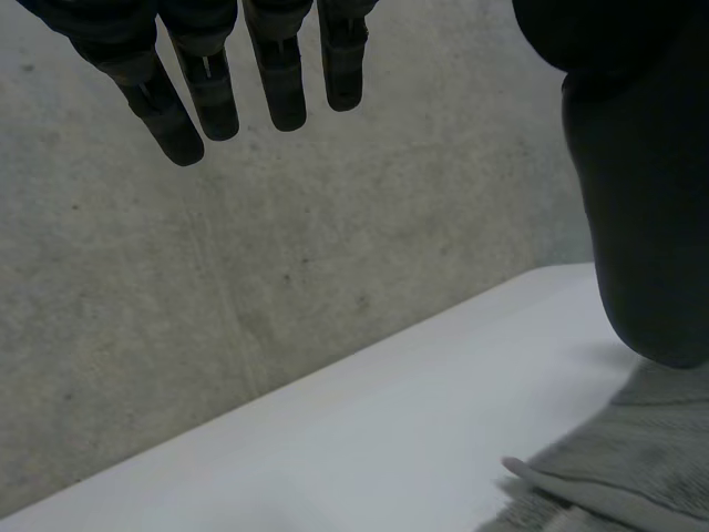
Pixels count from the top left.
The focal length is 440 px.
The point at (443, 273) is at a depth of 80.9 centimetres.
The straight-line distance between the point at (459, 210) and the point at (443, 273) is 13.0 centimetres.
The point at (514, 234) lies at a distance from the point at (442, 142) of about 25.2 centimetres.
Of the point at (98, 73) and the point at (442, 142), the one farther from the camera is the point at (442, 142).
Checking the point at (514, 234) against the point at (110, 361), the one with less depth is the point at (110, 361).
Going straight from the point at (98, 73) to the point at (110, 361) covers 36.5 centimetres.
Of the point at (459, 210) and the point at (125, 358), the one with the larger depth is the point at (459, 210).
